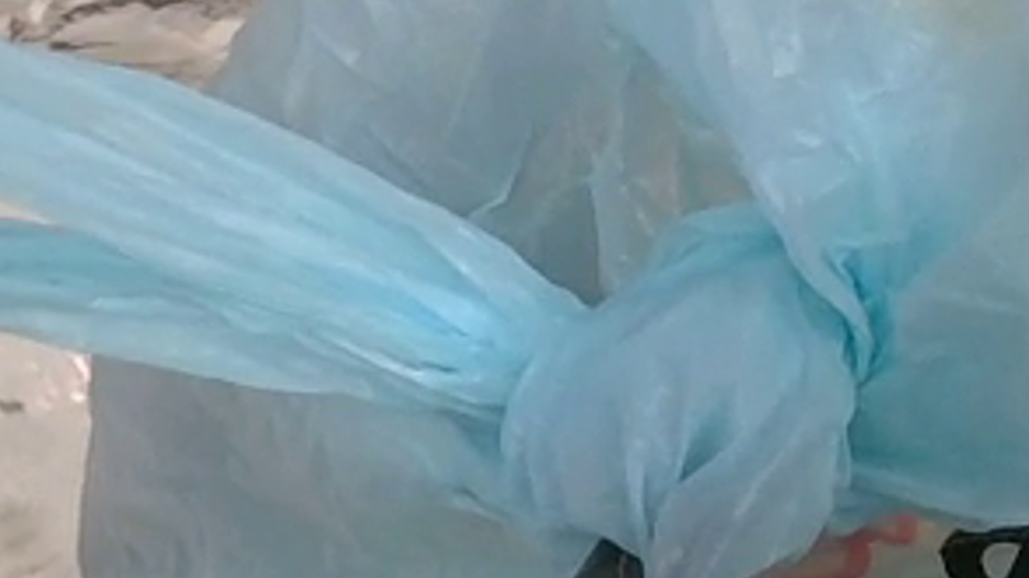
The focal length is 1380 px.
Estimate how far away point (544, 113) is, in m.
0.17
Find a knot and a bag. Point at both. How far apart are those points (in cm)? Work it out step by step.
Knot: pixel (680, 425), depth ≈ 13.0 cm
Bag: pixel (904, 127), depth ≈ 12.9 cm
Gap in the image plane ≈ 3.5 cm
Depth gap = 13.0 − 12.9 = 0.1 cm
Total distance = √(gap in the image plane² + depth gap²) = √(3.5² + 0.1²) = 3.5 cm
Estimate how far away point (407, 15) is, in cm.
17.1
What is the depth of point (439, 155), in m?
0.17
